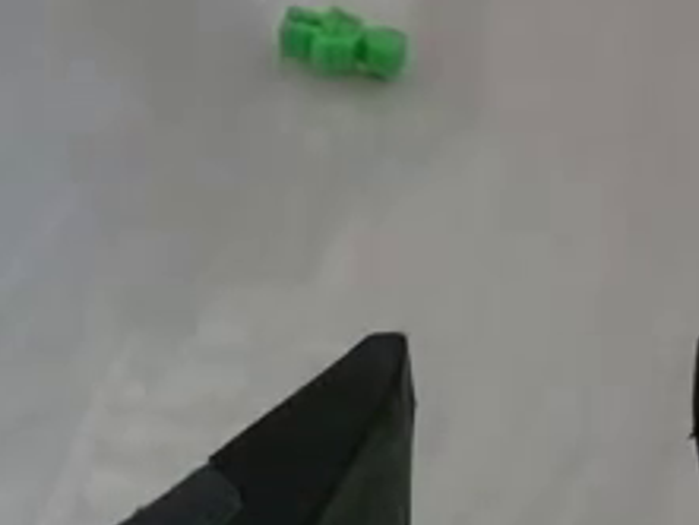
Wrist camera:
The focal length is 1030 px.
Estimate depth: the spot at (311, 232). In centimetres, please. 23.8 centimetres from the camera.
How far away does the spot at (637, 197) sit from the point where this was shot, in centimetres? Close to 26.2 centimetres.
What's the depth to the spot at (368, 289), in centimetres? Roughly 23.0 centimetres.
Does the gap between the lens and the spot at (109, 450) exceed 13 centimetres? Yes
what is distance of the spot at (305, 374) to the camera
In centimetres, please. Approximately 21.3 centimetres.
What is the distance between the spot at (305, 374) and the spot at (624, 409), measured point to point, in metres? 0.069 metres
